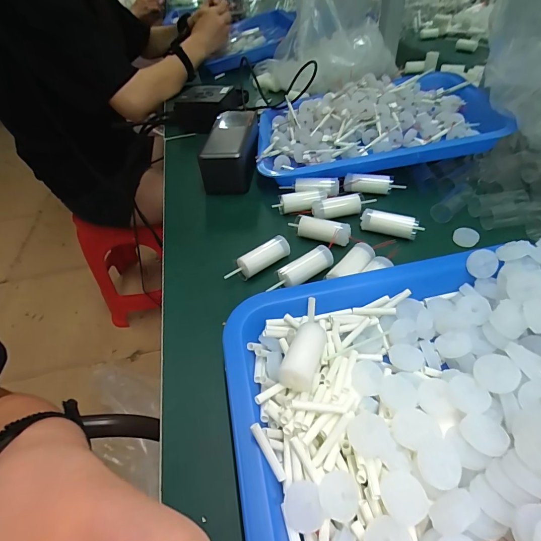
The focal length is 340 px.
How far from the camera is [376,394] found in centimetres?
20.0

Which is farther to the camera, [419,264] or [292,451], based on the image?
[419,264]

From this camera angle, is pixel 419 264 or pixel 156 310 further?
pixel 156 310

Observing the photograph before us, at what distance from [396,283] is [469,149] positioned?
0.223 meters

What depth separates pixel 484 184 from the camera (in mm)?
352

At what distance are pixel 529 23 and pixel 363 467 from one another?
433 mm

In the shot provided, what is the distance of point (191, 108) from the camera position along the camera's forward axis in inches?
20.89

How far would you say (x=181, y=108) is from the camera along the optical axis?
0.537m

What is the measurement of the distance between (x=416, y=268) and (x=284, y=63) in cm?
59.1

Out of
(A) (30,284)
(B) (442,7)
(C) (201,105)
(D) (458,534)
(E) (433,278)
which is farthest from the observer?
(A) (30,284)

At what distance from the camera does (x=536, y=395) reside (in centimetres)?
17.2

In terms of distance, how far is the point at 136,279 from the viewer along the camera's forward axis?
1396 mm

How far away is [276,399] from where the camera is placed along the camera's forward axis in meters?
0.196

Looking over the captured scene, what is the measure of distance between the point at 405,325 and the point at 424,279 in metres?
0.047

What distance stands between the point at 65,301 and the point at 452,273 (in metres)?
1.420

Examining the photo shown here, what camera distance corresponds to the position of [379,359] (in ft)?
0.749

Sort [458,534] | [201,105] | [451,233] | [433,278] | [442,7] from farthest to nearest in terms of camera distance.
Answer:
[442,7]
[201,105]
[451,233]
[433,278]
[458,534]

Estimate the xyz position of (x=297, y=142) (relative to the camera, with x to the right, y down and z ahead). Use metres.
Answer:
(0.035, -0.165, 0.434)

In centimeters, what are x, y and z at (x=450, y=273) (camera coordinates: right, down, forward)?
(13.7, 0.2, 25.6)

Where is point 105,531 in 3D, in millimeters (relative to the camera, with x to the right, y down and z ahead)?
(-45, 71, 92)

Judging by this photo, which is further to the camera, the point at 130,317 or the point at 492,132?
the point at 130,317

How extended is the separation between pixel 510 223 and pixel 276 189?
238 millimetres

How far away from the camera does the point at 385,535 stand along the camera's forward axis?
14.9 centimetres
